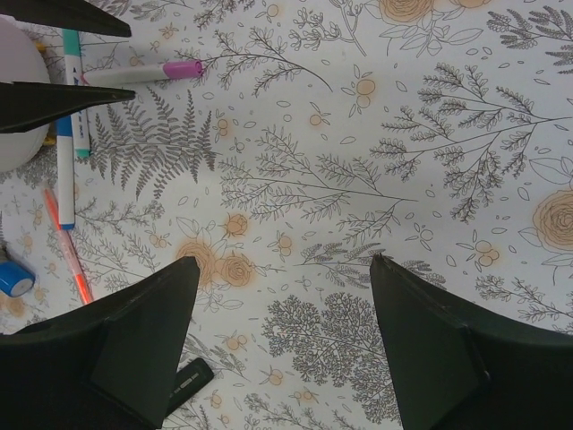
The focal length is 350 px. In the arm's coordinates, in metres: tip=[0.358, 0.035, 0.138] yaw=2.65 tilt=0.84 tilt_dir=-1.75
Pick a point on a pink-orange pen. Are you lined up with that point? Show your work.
Pink-orange pen: at (66, 246)
Spot straight below the gripper: (339, 230)
Gap right in the image: about -0.274 m
Gap up in the image: about -0.028 m
Image right, in the arm's axes = (cos(yaw), sin(yaw)) = (cos(2.65), sin(2.65)) = (-0.882, 0.472)
Image up, in the arm's axes = (-sin(yaw), cos(yaw)) = (-0.472, -0.882)
Move = gap right * image right + gap up * image up = -0.274 * (-0.882, 0.472) + (-0.028) * (-0.472, -0.882) = (0.255, -0.105) m
New position = tip + move = (0.358, 0.035) + (0.255, -0.105) = (0.613, -0.070) m
Length of the move = sqrt(0.255^2 + (-0.105)^2) = 0.276 m
Lined up (within 0.02 m)? 0.276 >= 0.02, so no
